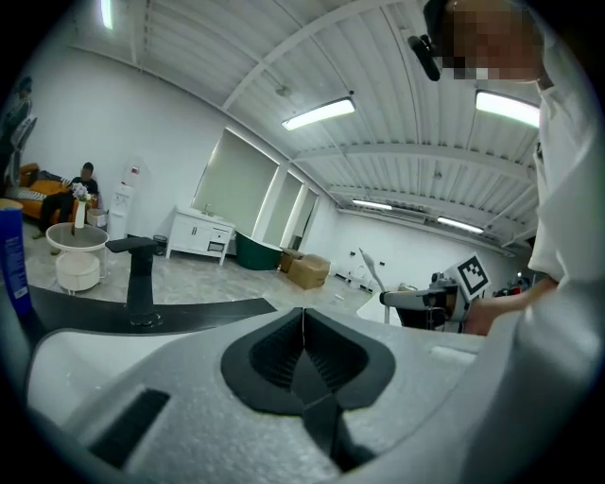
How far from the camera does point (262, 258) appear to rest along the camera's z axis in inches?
116.34

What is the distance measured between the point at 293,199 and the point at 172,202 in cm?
297.2

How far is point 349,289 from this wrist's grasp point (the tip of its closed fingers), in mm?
4347

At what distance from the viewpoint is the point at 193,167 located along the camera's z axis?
203.7 centimetres

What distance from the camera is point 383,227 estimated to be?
14.876 feet

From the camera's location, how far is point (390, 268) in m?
4.21

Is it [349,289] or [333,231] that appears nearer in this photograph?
[349,289]

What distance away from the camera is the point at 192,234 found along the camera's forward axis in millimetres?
1941

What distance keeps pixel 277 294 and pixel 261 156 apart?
2963 millimetres

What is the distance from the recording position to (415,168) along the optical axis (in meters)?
2.10

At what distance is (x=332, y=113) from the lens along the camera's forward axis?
54.71 inches

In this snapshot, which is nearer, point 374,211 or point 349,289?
point 349,289

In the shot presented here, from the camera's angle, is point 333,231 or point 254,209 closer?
point 254,209

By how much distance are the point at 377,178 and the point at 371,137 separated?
1.29 meters

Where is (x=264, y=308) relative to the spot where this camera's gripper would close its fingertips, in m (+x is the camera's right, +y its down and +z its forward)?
(-0.147, 0.199, 0.361)

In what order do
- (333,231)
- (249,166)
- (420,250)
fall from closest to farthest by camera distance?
1. (249,166)
2. (420,250)
3. (333,231)

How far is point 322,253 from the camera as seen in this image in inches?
215.23

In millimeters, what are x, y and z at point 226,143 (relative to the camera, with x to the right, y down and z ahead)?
(-1521, -1895, 2323)

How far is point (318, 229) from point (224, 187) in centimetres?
322.9

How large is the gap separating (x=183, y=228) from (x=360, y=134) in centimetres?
317.8

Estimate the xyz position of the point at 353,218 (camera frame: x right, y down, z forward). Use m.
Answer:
(1.897, -0.743, 5.208)

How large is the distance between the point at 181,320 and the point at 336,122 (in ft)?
8.98

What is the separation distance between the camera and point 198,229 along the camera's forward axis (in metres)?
2.00

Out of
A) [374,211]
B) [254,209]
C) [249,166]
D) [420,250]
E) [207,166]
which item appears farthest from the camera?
[374,211]

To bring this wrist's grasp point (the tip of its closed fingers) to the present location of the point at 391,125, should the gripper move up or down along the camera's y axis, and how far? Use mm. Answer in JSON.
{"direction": "up", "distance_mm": 1643}

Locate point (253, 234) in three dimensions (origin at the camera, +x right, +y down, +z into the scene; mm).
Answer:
(-1224, -87, 3435)

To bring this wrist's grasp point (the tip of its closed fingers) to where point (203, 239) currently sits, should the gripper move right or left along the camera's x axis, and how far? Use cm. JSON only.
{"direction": "left", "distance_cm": 166.2}
